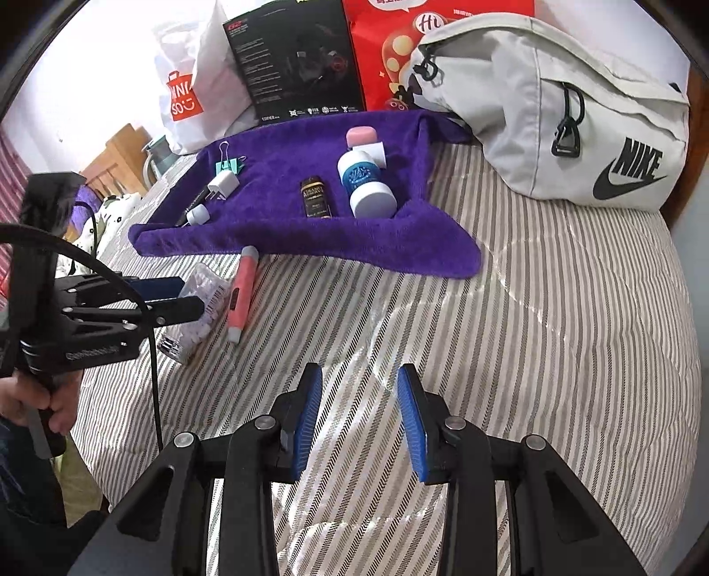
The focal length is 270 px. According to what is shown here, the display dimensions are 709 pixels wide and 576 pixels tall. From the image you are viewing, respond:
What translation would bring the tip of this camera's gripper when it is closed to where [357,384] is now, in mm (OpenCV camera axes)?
(-3, 16, 36)

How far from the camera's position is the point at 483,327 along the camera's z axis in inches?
6.66

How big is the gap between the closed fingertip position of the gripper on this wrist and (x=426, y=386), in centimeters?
5.1

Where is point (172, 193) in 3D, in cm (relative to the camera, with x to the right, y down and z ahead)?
(-26.1, -15.0, 29.0)

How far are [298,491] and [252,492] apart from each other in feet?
0.372

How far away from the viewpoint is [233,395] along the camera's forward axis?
174 millimetres

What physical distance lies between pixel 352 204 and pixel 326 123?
187 mm

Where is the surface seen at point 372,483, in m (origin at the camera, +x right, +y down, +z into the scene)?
(0.007, 0.106, 0.133)

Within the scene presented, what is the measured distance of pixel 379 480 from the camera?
134mm

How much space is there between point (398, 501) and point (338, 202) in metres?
0.246

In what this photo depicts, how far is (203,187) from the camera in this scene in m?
0.324

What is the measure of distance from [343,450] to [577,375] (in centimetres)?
16.4

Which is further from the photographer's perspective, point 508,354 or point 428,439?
point 508,354

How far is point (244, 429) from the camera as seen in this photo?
0.232 ft

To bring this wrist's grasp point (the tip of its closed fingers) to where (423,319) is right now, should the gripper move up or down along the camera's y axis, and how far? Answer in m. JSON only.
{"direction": "up", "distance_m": 0.025}

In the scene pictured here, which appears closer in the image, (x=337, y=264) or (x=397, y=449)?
(x=397, y=449)

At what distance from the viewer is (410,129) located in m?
0.266

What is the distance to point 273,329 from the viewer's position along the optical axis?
7.70 inches

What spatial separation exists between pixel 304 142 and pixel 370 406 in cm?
33.5

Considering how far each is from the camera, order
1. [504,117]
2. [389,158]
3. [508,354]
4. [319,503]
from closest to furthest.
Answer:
[319,503]
[508,354]
[504,117]
[389,158]

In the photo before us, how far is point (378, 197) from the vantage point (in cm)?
19.8

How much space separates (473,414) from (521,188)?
212 mm

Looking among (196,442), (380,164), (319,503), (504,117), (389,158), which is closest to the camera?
(196,442)

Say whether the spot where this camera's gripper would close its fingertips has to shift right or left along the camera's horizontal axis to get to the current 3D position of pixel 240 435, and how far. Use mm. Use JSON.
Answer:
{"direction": "left", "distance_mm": 37}

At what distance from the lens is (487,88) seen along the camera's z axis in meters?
0.168

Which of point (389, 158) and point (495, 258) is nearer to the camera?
point (495, 258)

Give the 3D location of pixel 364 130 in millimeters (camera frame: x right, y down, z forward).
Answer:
(4, -184, 252)
